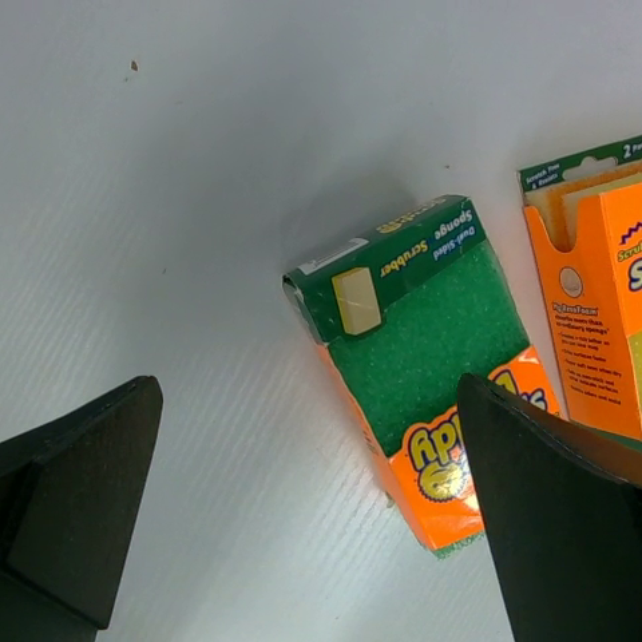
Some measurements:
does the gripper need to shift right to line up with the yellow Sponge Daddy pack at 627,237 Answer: yes
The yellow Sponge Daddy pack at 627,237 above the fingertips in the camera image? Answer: yes
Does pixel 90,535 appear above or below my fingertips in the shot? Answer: below
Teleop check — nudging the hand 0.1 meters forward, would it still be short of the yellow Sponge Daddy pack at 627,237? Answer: no
